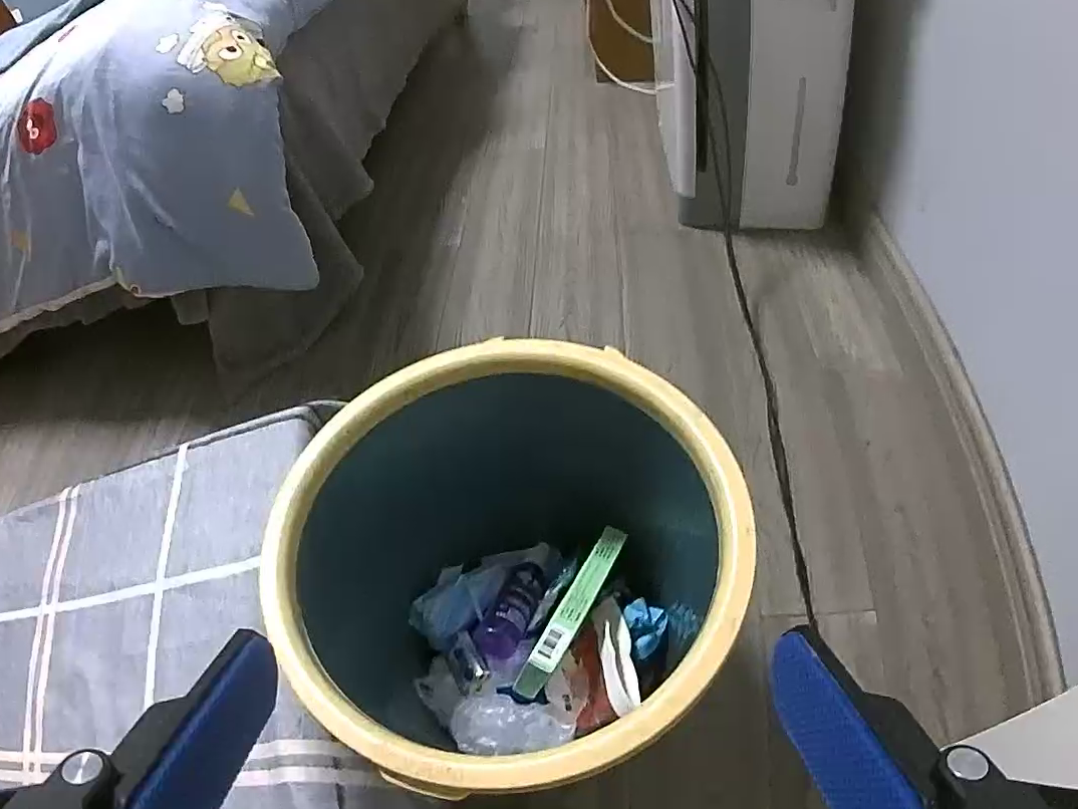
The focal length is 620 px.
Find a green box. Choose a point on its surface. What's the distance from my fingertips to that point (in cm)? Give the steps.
Where the fingertips would meet: at (529, 639), depth ≈ 12.9 cm
Green box: at (570, 615), depth ≈ 41.7 cm
Ahead = object depth − fingertip depth = 41.7 − 12.9 = 28.8 cm
Right of the fingertips ≈ 3.1 cm
Down from the fingertips ≈ 6.5 cm
Total distance = √(ahead² + right² + down²) = √(28.8² + 3.1² + 6.5²) = 29.7 cm
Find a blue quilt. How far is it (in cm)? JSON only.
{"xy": [61, 144], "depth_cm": 50.8}
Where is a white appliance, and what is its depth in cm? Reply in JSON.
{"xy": [754, 13], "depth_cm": 57.2}
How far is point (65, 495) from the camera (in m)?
0.418
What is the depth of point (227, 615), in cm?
33.8
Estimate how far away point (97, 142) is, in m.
0.502
